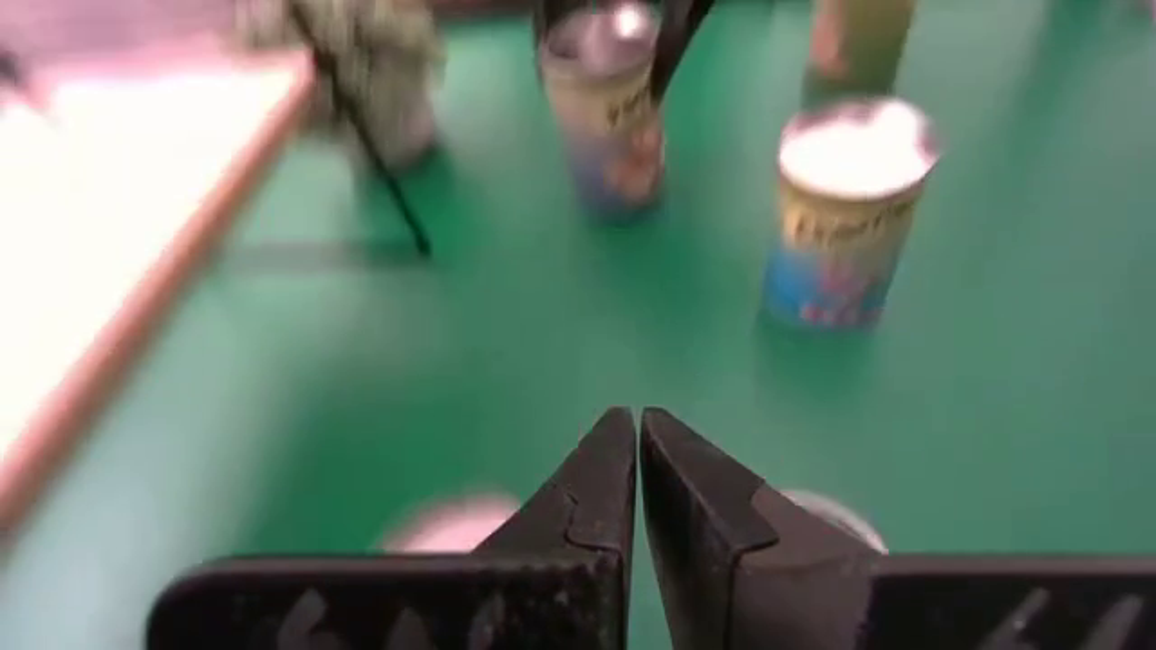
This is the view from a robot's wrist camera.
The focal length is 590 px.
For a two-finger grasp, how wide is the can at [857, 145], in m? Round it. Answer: 0.06 metres.
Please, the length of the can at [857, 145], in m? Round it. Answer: 0.11 metres.
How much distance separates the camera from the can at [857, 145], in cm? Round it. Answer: 26 centimetres.
